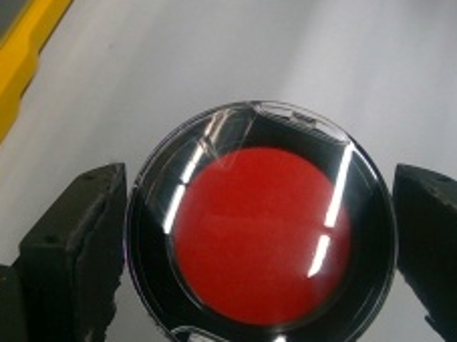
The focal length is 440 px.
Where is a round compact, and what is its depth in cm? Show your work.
Pixel: (260, 234)
Endpoints: (125, 239), (395, 239)
Size in pixels = 395 - 125 = 270 px
True size ≈ 5.3 cm
Distance from the camera = focal length × true size / size in pixels = 440 × 5.3 / 270 = 8.6 cm
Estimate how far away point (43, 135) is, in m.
0.226
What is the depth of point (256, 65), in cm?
24.5
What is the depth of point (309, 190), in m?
0.088
